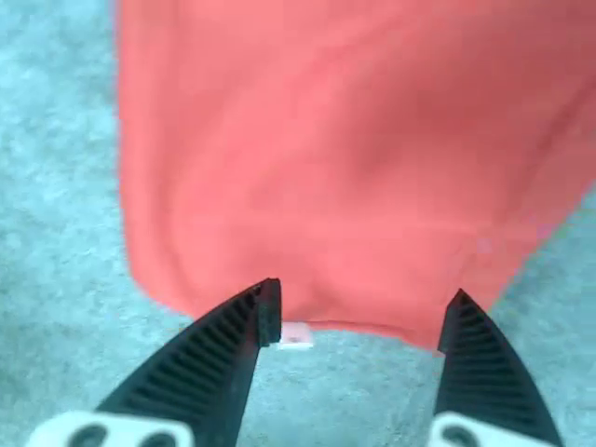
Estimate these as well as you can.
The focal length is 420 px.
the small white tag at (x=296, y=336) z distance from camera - 0.219m
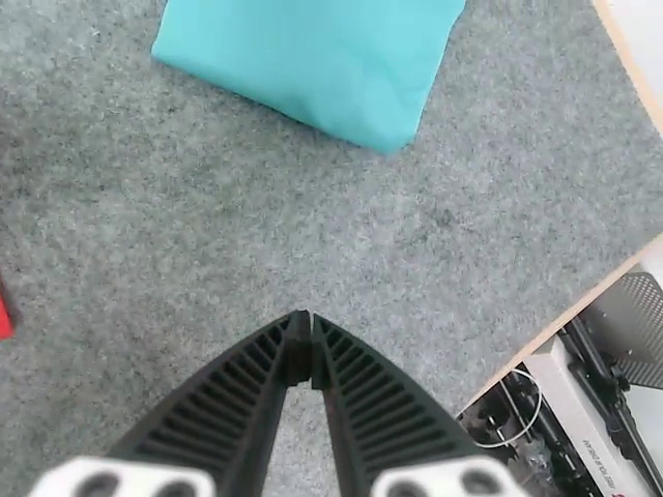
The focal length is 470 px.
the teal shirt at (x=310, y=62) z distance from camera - 0.252m
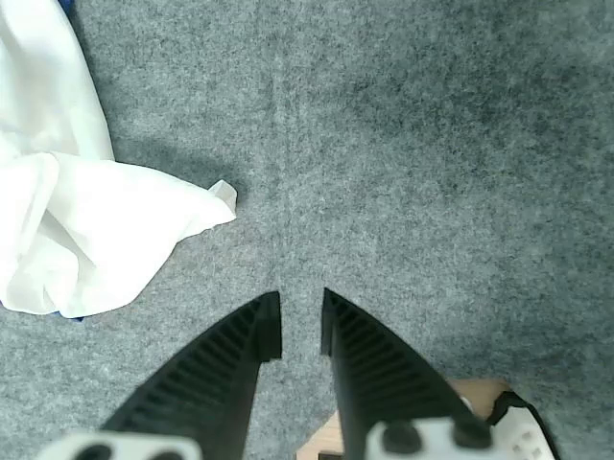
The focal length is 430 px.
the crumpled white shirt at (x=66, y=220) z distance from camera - 0.210m
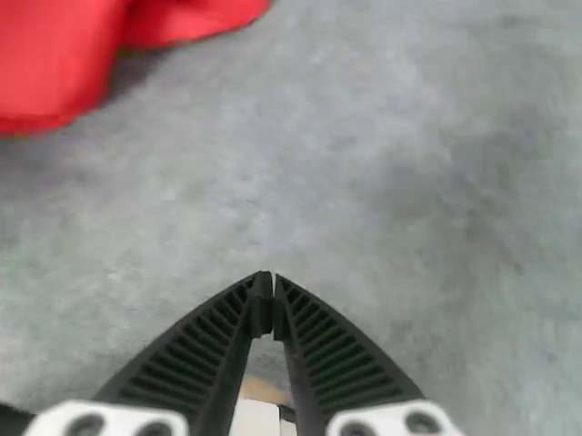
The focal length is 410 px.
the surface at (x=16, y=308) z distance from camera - 0.227m
